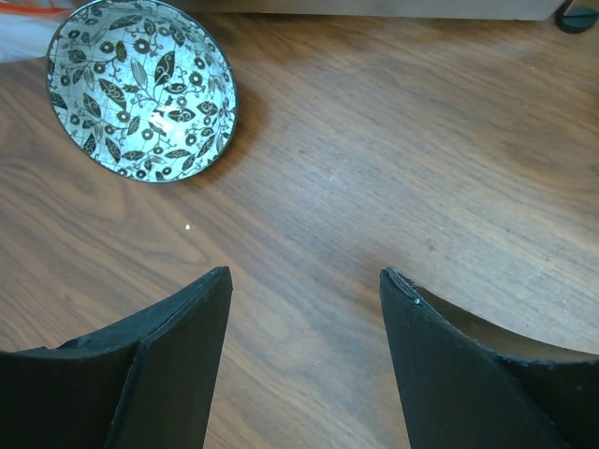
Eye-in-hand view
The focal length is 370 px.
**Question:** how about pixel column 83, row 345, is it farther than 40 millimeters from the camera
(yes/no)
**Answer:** Yes

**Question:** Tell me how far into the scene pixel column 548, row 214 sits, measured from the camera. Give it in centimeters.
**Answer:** Approximately 22.7 centimeters

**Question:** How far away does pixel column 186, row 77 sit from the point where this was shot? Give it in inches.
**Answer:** Approximately 10.8 inches

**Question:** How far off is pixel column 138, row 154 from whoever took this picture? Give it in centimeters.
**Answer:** Approximately 27.5 centimeters

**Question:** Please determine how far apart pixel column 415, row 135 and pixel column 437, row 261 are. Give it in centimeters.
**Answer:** Approximately 8.7 centimeters

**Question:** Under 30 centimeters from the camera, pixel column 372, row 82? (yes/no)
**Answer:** Yes

